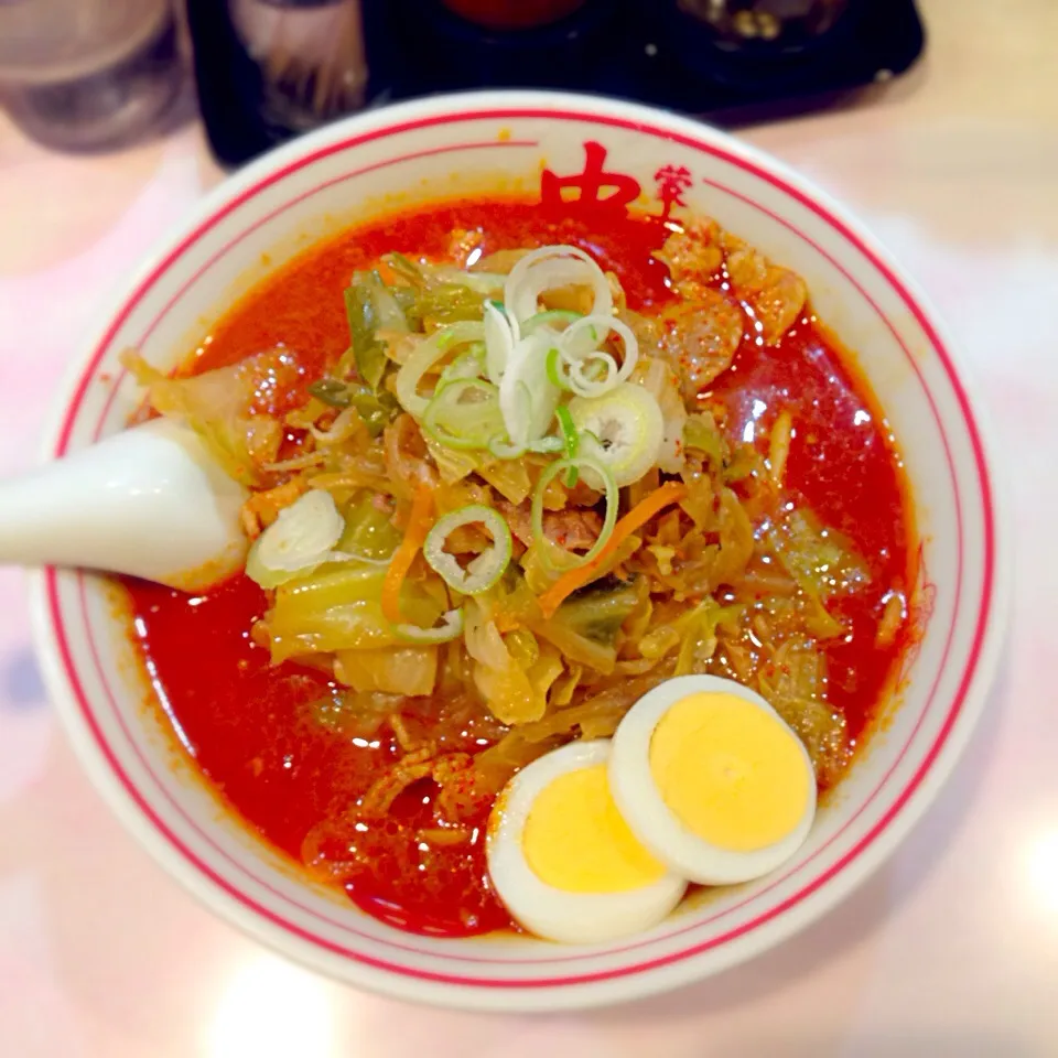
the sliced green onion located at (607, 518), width 1.8 cm
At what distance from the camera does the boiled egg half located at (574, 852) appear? 30.9 cm
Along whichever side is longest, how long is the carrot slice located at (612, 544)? 4.0 cm
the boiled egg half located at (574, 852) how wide 4.1 cm
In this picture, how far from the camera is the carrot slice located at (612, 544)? 31.5 cm
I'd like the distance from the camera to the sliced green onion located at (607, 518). 30.6 cm
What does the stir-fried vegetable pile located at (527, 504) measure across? 12.6 cm
